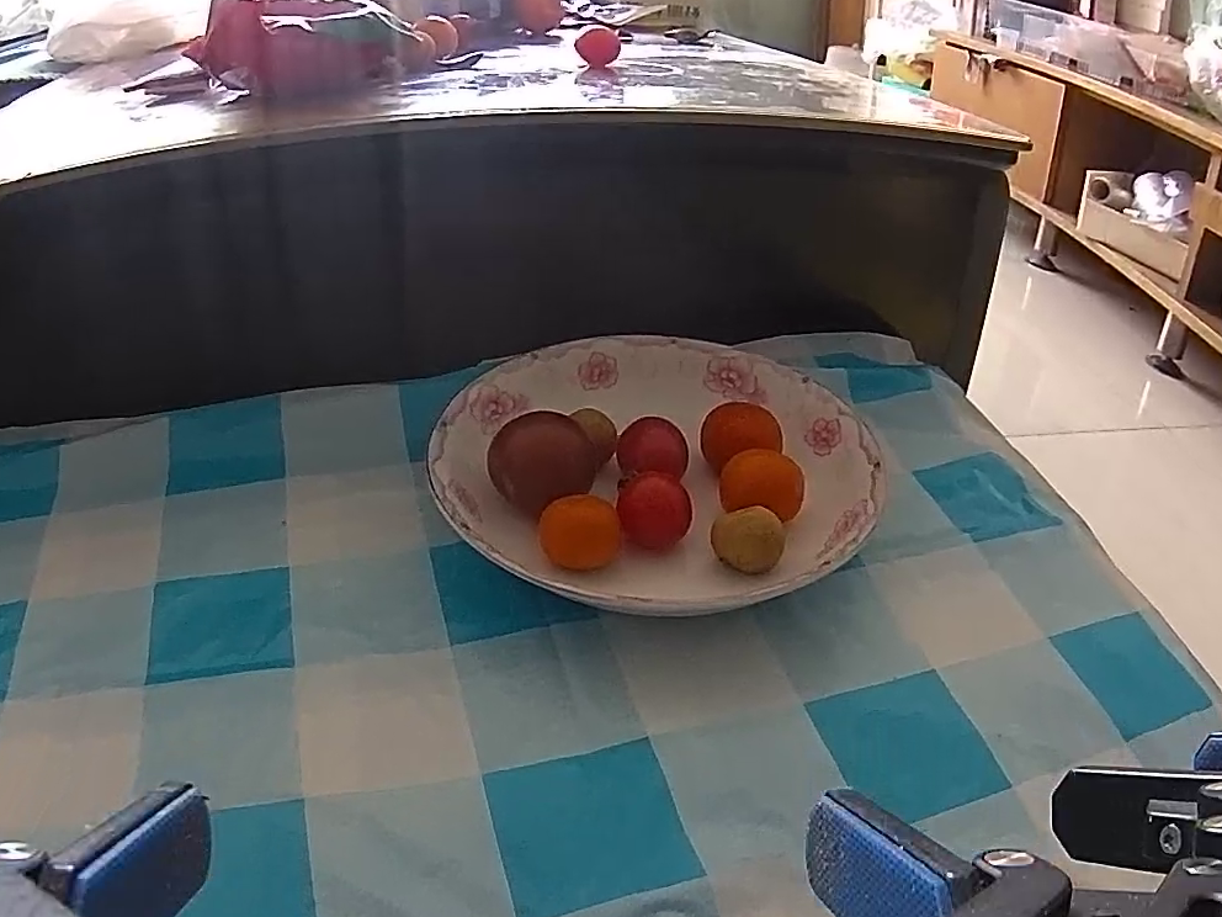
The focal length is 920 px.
Would you say the red fruit @ 653,507 is wider than 5 centimeters? Return a boolean. False
Is it the orange @ 769,478 or the white flowered plate @ 673,379 that's farther from the camera? The white flowered plate
